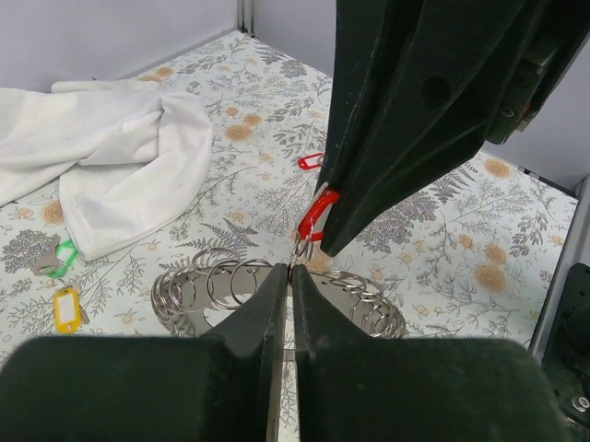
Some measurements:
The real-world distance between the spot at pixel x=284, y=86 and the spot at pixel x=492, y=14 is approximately 60.5 cm.
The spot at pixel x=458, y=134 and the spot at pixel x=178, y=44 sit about 71.5 cm from each other.
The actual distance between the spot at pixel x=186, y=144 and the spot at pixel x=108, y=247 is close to 17.2 cm.
